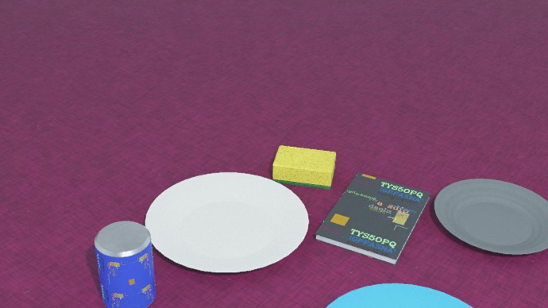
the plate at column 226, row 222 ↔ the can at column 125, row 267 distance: 25.2 centimetres
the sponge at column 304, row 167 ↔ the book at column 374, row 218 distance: 15.6 centimetres
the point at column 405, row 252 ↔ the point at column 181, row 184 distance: 38.4 centimetres
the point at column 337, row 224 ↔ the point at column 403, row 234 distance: 10.4 centimetres
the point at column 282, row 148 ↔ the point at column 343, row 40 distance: 59.5 centimetres
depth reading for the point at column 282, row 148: 128.1 centimetres
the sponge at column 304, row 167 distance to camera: 123.3 centimetres
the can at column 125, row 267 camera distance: 93.0 centimetres
